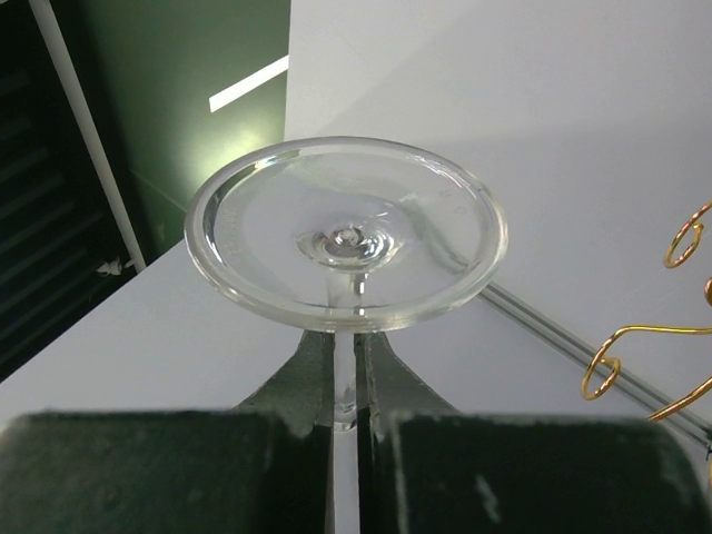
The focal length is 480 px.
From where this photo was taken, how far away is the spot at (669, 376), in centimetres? ~79.2 cm
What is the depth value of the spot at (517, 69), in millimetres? ~621 mm
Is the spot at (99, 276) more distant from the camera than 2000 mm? yes
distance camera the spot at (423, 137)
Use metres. ~0.784 m
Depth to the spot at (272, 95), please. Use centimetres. ~118.2 cm
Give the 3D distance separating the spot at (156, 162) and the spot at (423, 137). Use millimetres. ~1303 mm
